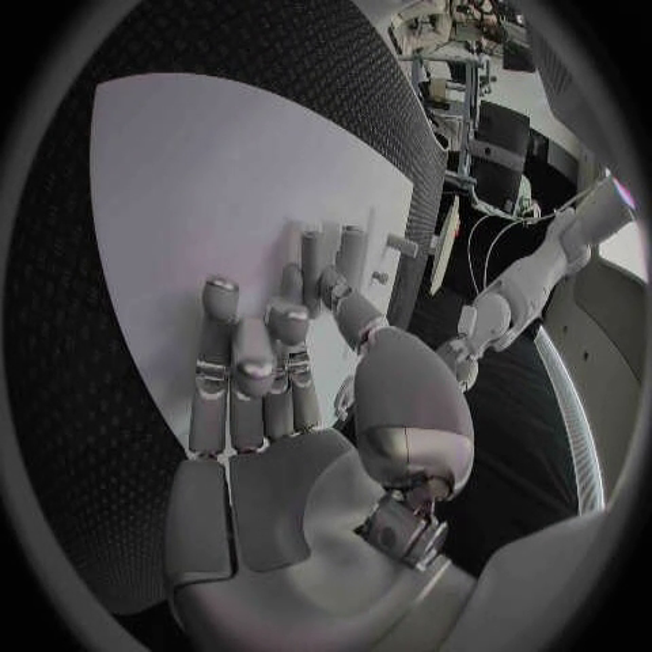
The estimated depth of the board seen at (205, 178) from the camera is 0.070 meters.
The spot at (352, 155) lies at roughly 0.140 meters from the camera.
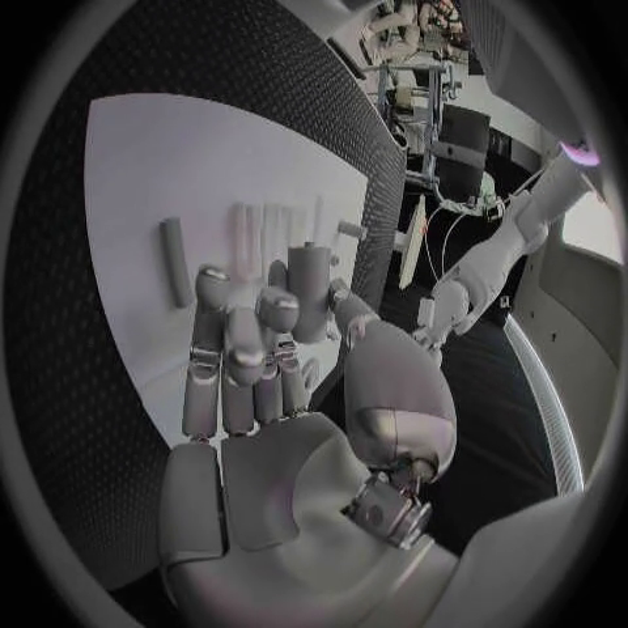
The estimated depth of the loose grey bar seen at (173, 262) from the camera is 0.099 meters.
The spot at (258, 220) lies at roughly 0.153 meters from the camera.
